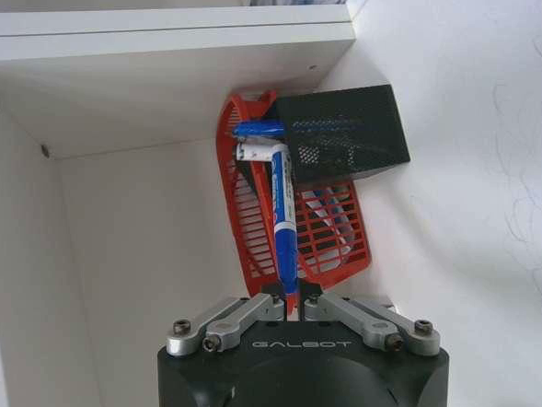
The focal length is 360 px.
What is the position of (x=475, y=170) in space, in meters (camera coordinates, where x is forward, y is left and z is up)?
(0.252, -0.144, 0.023)

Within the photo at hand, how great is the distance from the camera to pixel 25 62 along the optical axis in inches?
10.65

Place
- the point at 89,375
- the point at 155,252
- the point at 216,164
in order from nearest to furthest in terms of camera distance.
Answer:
the point at 89,375 → the point at 155,252 → the point at 216,164

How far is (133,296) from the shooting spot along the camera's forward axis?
476mm

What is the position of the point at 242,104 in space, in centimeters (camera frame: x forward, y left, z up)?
(37.3, 2.9, 10.2)

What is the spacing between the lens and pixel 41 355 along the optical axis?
11.63 inches

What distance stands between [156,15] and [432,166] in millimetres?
260

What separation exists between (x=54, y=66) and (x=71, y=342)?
0.273 meters

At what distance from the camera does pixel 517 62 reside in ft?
0.689

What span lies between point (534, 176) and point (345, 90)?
154 mm

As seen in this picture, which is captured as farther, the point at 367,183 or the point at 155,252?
the point at 155,252

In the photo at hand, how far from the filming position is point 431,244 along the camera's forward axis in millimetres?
308

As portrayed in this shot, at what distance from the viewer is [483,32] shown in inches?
8.93

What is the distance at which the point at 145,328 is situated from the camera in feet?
1.551

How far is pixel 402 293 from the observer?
36.0 cm

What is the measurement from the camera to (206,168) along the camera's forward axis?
1.749ft

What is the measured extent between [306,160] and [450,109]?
111mm

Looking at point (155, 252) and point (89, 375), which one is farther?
point (155, 252)

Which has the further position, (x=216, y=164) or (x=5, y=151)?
(x=216, y=164)

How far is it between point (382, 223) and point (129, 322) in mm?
344

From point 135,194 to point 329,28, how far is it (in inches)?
12.92

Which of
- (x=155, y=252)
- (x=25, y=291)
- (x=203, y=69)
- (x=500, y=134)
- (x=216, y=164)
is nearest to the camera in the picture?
(x=500, y=134)

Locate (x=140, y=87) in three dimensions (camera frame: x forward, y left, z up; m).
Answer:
(0.349, 0.127, 0.112)
